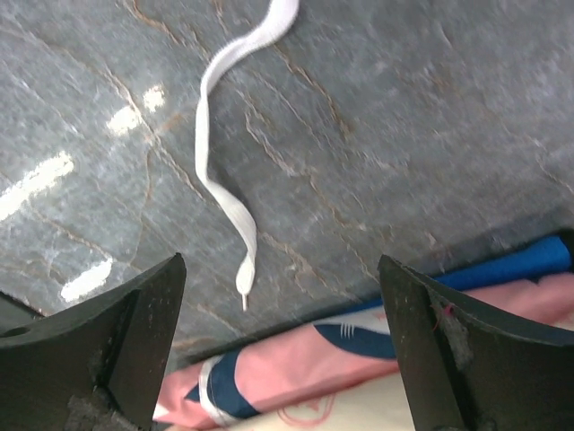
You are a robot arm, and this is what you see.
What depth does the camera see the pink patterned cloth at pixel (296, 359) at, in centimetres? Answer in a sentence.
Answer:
The range from the camera to the pink patterned cloth at pixel (296, 359) is 21.0 cm.
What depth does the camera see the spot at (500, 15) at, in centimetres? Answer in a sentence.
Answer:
The range from the camera to the spot at (500, 15) is 12.8 cm.
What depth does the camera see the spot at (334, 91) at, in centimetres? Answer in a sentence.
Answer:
The range from the camera to the spot at (334, 91) is 14.1 cm.
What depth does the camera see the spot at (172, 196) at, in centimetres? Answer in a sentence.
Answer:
The range from the camera to the spot at (172, 196) is 16.7 cm.
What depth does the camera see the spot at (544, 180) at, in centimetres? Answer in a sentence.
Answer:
The range from the camera to the spot at (544, 180) is 17.6 cm.
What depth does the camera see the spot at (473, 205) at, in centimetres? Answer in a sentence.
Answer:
The range from the camera to the spot at (473, 205) is 18.4 cm.
